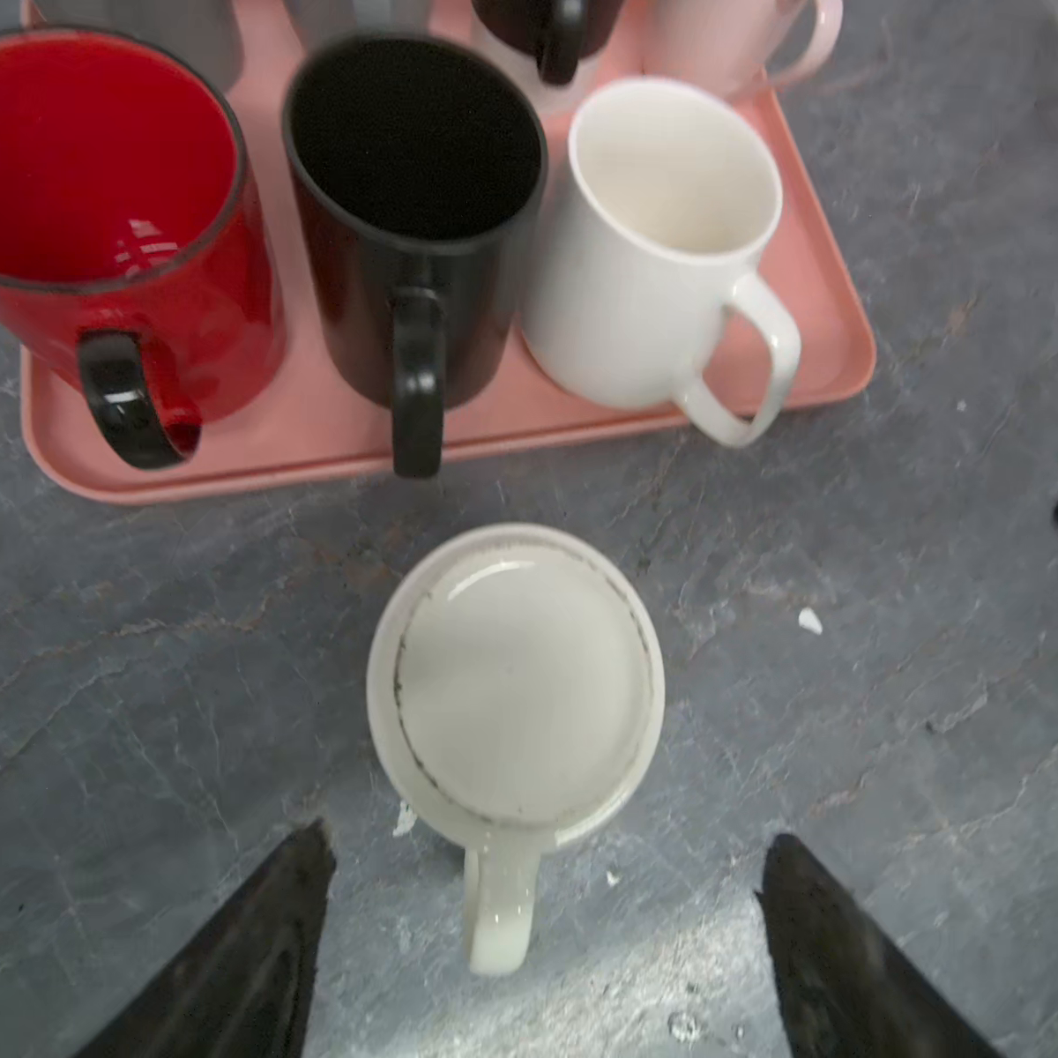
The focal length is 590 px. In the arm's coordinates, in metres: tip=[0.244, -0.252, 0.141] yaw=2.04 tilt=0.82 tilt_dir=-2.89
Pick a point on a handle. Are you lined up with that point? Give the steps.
Handle: pixel (500, 879)
Going straight down, the gripper lands at: (489, 820)
Error right in the picture ≈ 0.004 m
Error up in the picture ≈ -0.013 m
Picture right, in the arm's axes = (cos(yaw), sin(yaw)) = (cos(2.04), sin(2.04)) = (-0.452, 0.892)
Picture up, in the arm's axes = (-sin(yaw), cos(yaw)) = (-0.892, -0.452)
Move = error right × picture right + error up × picture up = 0.004 × (-0.452, 0.892) + (-0.013) × (-0.892, -0.452) = (0.010, 0.009) m
Goal = tip + move = (0.244, -0.252) + (0.010, 0.009) = (0.254, -0.243) m
Length of the move = √(0.010² + 0.009²) = 0.013 m
Lined up (within 0.02 m)? 0.013 < 0.02, so yes
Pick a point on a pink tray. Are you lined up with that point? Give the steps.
Pink tray: pixel (306, 435)
Going straight down, the gripper lands at: (489, 820)
Error right in the picture ≈ -0.068 m
Error up in the picture ≈ 0.130 m
Picture right, in the arm's axes = (cos(yaw), sin(yaw)) = (cos(2.04), sin(2.04)) = (-0.452, 0.892)
Picture up, in the arm's axes = (-sin(yaw), cos(yaw)) = (-0.892, -0.452)
Move = error right × picture right + error up × picture up = -0.068 × (-0.452, 0.892) + 0.130 × (-0.892, -0.452) = (-0.085, -0.119) m
Goal = tip + move = (0.244, -0.252) + (-0.085, -0.119) = (0.159, -0.371) m
Length of the move = √((-0.085)² + (-0.119)²) = 0.146 m
Lined up (within 0.02 m)? 0.146 ≥ 0.02, so no
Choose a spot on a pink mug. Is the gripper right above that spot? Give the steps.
Pink mug: pixel (711, 46)
Going straight down, the gripper lands at: (489, 820)
Error right in the picture ≈ 0.111 m
Error up in the picture ≈ 0.333 m
Picture right, in the arm's axes = (cos(yaw), sin(yaw)) = (cos(2.04), sin(2.04)) = (-0.452, 0.892)
Picture up, in the arm's axes = (-sin(yaw), cos(yaw)) = (-0.892, -0.452)
Move = error right × picture right + error up × picture up = 0.111 × (-0.452, 0.892) + 0.333 × (-0.892, -0.452) = (-0.347, -0.052) m
Goal = tip + move = (0.244, -0.252) + (-0.347, -0.052) = (-0.103, -0.304) m
Length of the move = √((-0.347)² + (-0.052)²) = 0.351 m
Lined up (within 0.02 m)? 0.351 ≥ 0.02, so no
